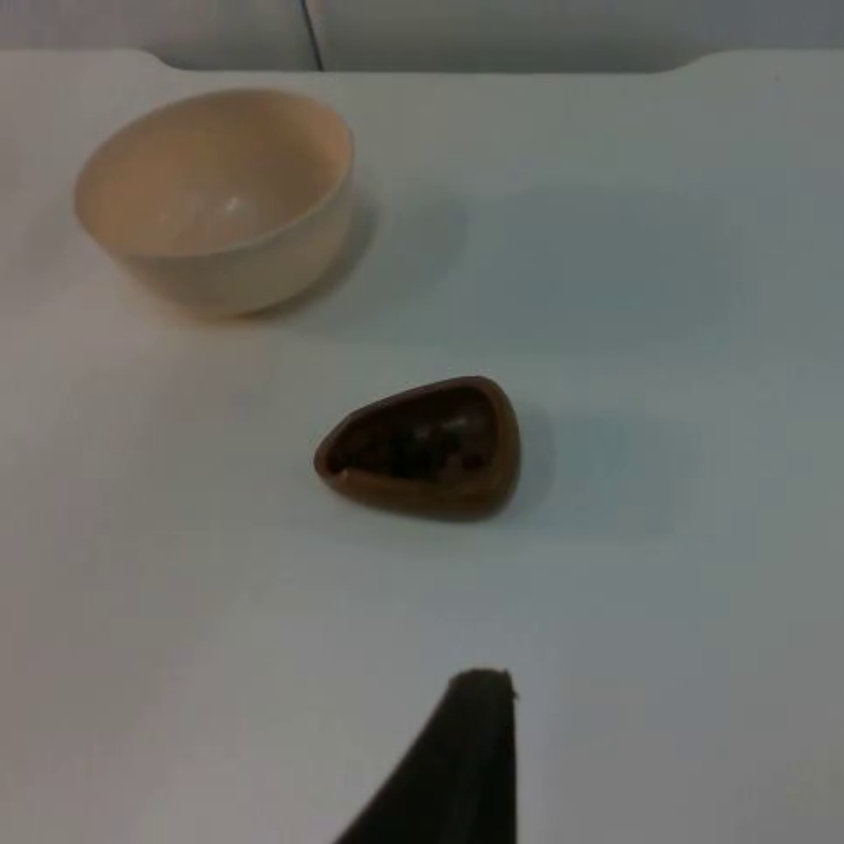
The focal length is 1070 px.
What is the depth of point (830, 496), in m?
0.478
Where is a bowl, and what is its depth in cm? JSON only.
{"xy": [218, 194], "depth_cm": 62.6}
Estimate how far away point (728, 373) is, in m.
0.532
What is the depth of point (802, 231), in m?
0.597
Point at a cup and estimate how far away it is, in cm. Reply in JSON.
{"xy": [421, 449], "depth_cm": 49.8}
